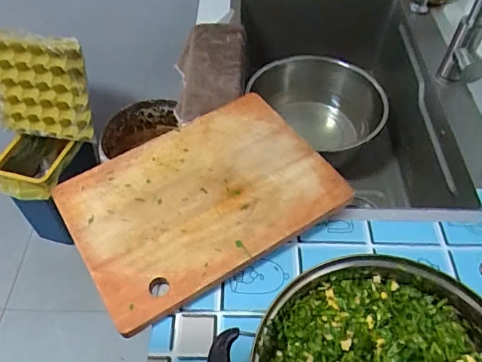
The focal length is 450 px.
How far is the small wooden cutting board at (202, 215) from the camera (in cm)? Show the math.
Endpoints: (88, 272), (321, 156)
Physical size ≈ 36.9 cm
Size in pixels = √((321 - 88)² + (272 - 156)²) = 260 px
Distance = focal length · physical size / size in pixels = 450 · 36.9 / 260 = 63.9 cm
